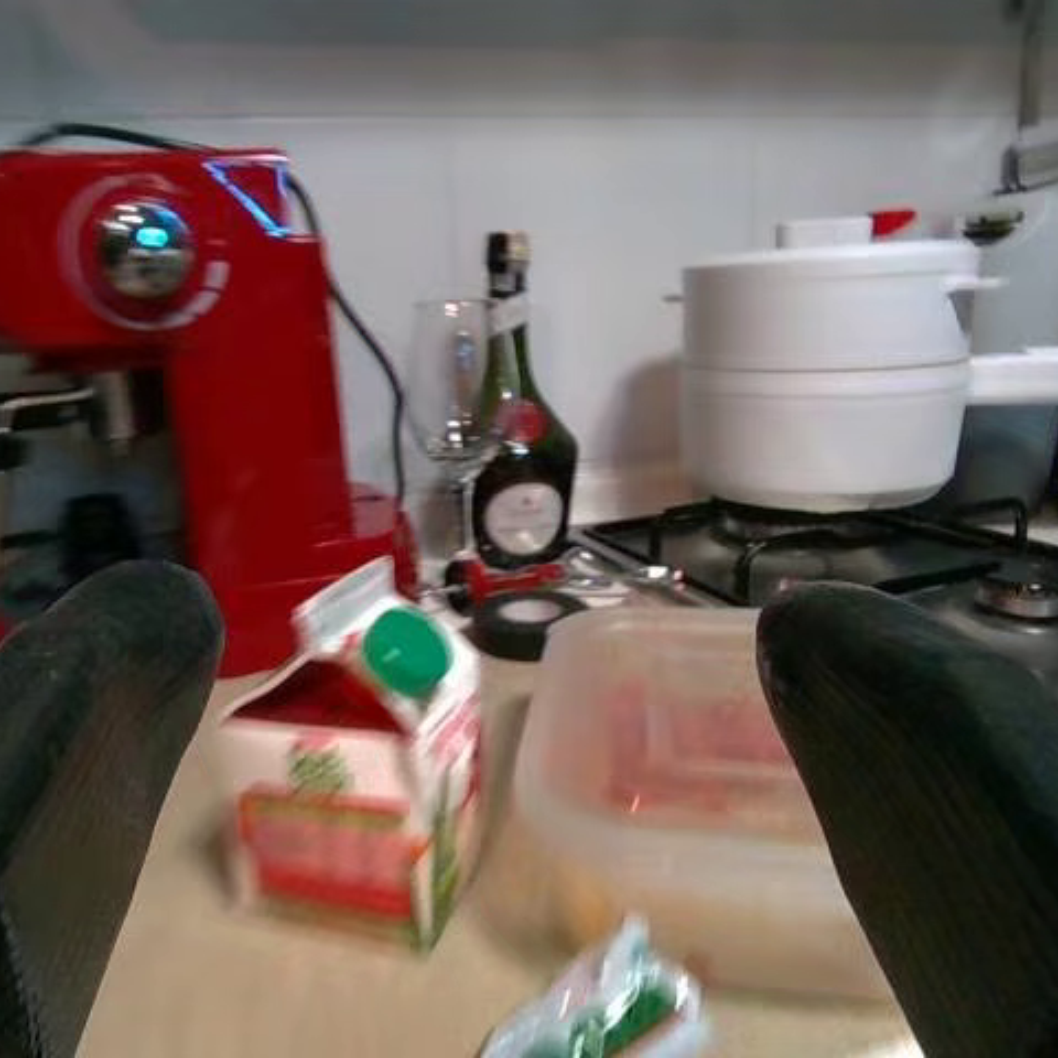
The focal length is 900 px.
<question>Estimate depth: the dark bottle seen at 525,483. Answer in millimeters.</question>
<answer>Somewhere near 636 mm.</answer>
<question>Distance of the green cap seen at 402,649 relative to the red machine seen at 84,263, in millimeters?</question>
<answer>I get 272 mm.</answer>
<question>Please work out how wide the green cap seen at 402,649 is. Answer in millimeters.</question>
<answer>About 28 mm, judging by the image.</answer>
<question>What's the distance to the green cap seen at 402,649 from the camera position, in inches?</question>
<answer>11 in from the camera.</answer>
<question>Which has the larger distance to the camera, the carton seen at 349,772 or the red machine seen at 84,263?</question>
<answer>That would be the red machine.</answer>
